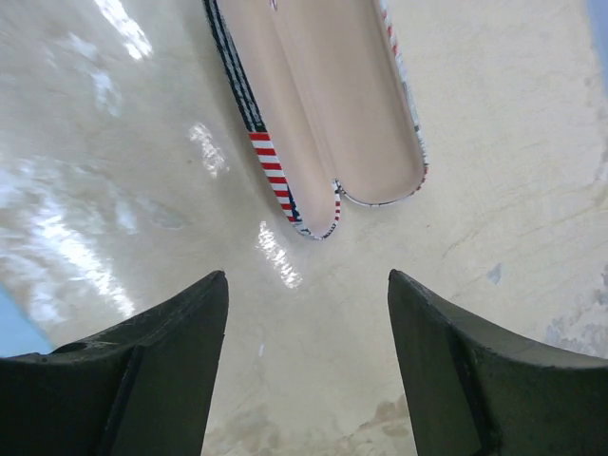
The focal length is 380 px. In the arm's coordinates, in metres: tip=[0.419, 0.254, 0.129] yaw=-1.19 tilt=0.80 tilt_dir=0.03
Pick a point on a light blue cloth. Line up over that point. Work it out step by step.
Light blue cloth: at (22, 337)
Where the gripper would land: (253, 238)
Offset right in the image ≈ -0.138 m
Offset up in the image ≈ -0.052 m
Image right, in the arm's axes = (cos(yaw), sin(yaw)) = (cos(-1.19), sin(-1.19)) = (0.372, -0.928)
Image up, in the arm's axes = (-sin(yaw), cos(yaw)) = (0.928, 0.372)
Move = offset right × image right + offset up × image up = -0.138 × (0.372, -0.928) + (-0.052) × (0.928, 0.372) = (-0.100, 0.109) m
Goal = tip + move = (0.419, 0.254) + (-0.100, 0.109) = (0.319, 0.363) m
Length of the move = √((-0.100)² + 0.109²) = 0.148 m
Lined up to begin with (within 0.02 m)? 0.148 ≥ 0.02, so no
